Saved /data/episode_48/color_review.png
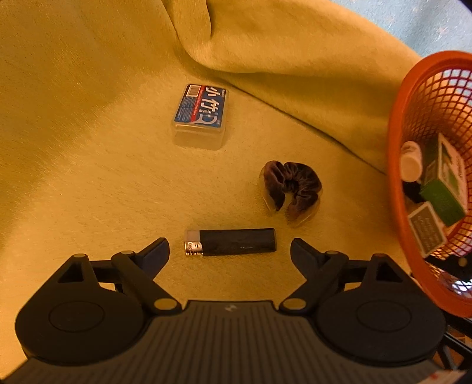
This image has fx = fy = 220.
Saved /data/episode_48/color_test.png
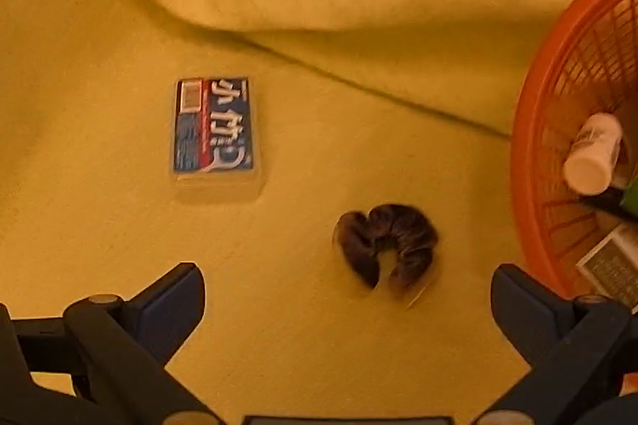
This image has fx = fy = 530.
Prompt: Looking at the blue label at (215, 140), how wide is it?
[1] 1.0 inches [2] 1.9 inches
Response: [2]

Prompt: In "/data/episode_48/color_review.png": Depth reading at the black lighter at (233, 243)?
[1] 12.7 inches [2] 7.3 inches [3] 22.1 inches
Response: [2]

